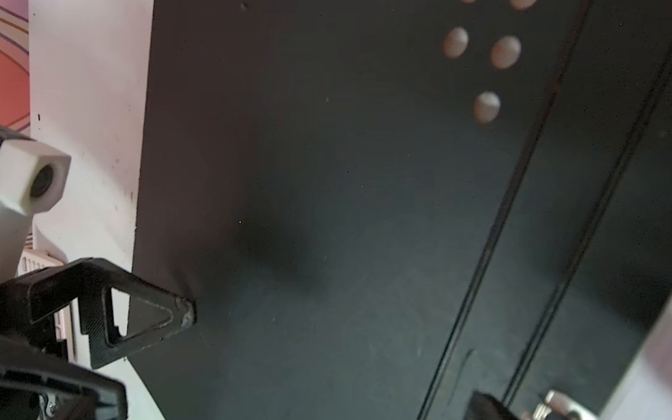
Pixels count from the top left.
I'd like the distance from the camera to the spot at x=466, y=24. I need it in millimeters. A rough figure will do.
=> 130
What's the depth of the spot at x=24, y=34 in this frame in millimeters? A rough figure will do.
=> 479
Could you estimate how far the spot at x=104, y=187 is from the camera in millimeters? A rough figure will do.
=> 331
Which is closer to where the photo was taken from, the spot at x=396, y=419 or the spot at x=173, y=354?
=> spot at x=396, y=419
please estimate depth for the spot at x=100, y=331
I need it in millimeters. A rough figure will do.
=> 260
